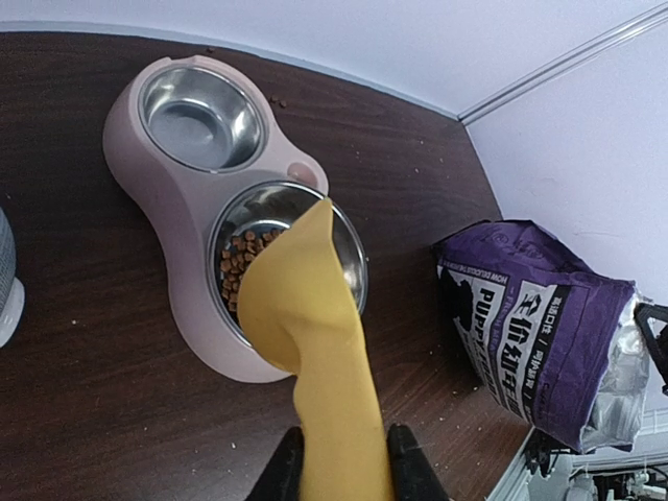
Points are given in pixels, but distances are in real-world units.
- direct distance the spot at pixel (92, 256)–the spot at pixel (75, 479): 0.16 m
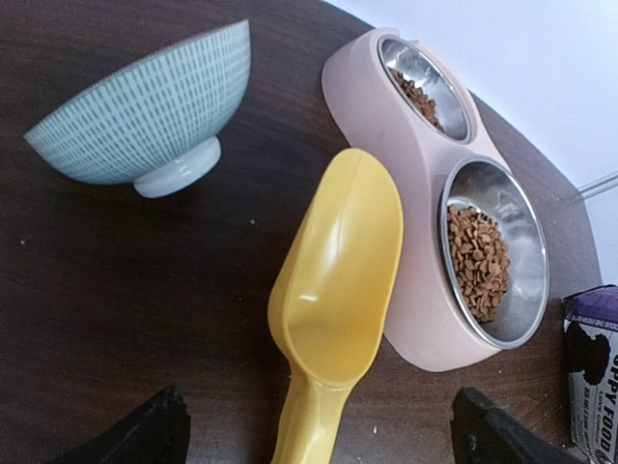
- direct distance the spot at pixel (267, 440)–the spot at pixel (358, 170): 0.15 m
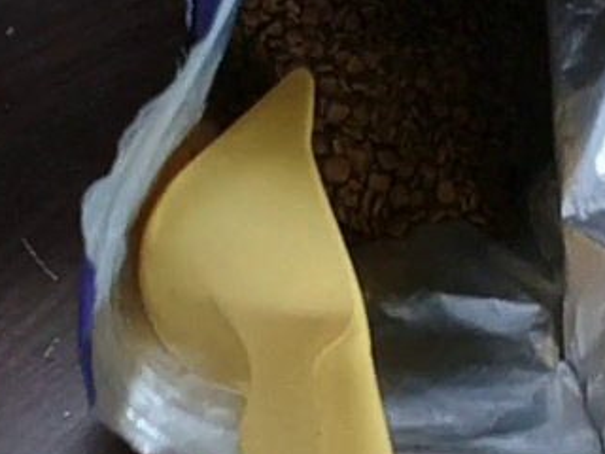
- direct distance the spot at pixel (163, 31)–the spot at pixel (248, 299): 0.16 m
